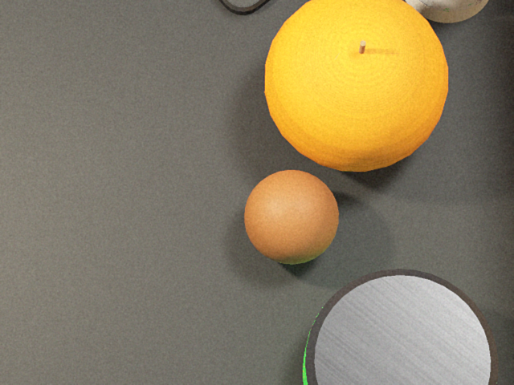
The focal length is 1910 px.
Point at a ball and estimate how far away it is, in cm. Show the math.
Pixel: (291, 216)
Opposite edges: (244, 216), (338, 216)
Apparent size = 338 - 244 = 94 px
Actual size ≈ 4.2 cm
Depth = focal length * actual size / apparent size = 1910 * 4.2 / 94 = 85.3 cm
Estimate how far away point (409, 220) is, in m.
0.889
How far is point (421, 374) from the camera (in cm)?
83.3
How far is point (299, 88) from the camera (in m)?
0.836
